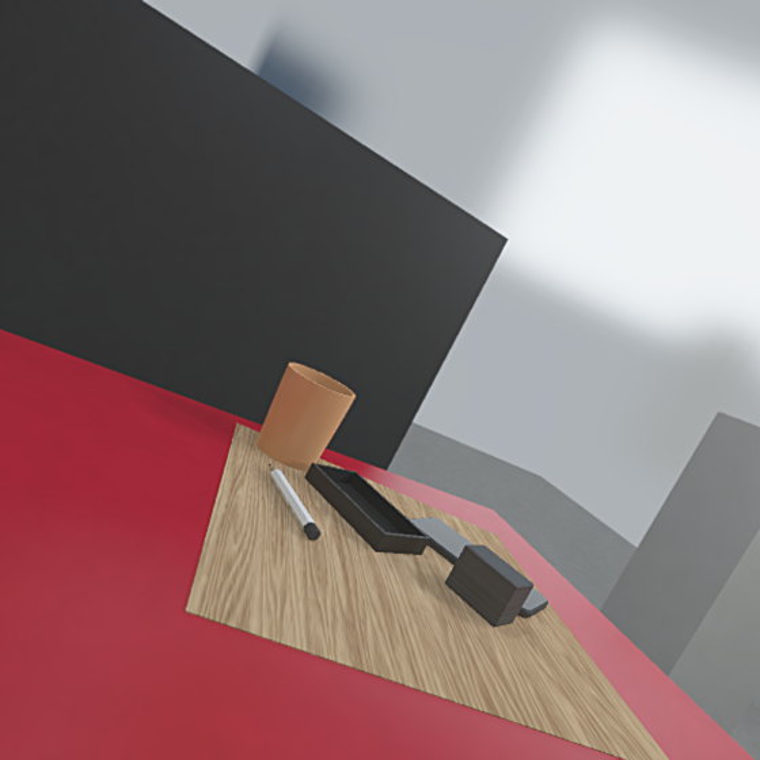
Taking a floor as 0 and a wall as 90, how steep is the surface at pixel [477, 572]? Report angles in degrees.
about 90 deg
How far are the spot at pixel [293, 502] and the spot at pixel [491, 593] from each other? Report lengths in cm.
about 18 centimeters
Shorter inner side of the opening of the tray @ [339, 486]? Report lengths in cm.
about 6 centimeters
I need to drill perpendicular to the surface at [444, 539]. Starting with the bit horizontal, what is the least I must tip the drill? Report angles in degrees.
about 89 deg
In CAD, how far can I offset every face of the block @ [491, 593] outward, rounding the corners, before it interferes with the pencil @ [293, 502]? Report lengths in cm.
about 12 centimeters
